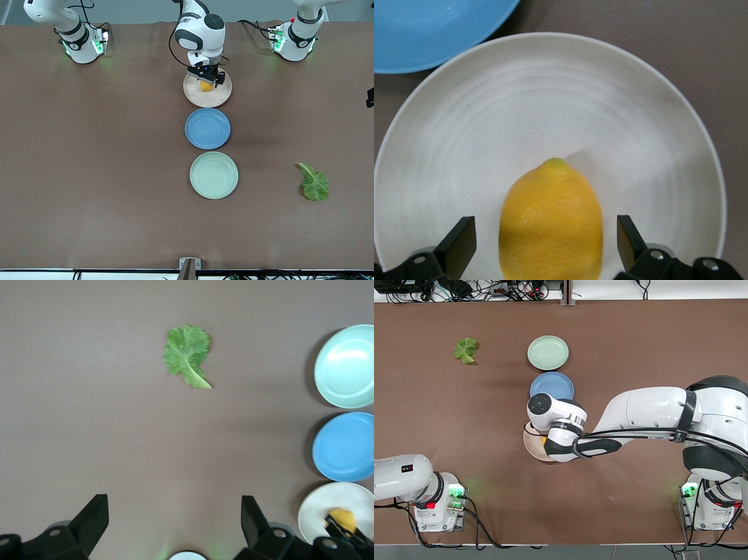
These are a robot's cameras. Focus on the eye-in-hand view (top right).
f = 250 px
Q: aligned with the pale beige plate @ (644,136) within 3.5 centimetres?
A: No.
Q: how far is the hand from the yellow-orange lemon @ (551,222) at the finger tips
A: 4.0 centimetres.
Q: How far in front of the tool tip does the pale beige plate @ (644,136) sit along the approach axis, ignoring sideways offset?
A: 1.0 centimetres.
